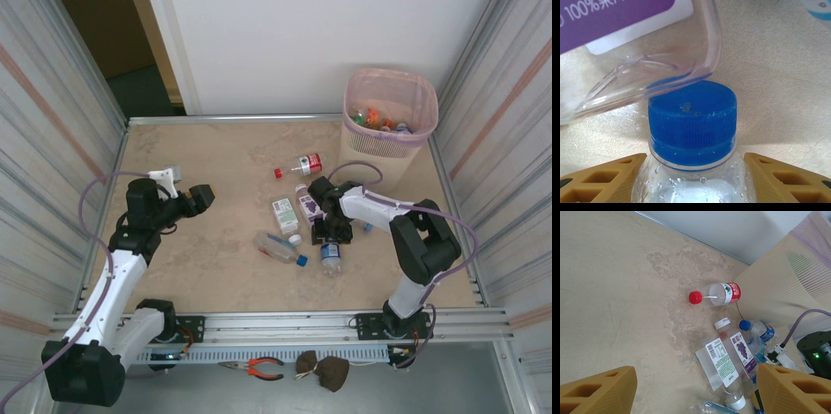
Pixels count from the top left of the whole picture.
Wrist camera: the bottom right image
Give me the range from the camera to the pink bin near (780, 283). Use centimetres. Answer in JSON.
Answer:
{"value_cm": 44.1}
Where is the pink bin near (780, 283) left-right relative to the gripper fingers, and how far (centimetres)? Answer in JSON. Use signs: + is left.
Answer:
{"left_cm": -22.9}
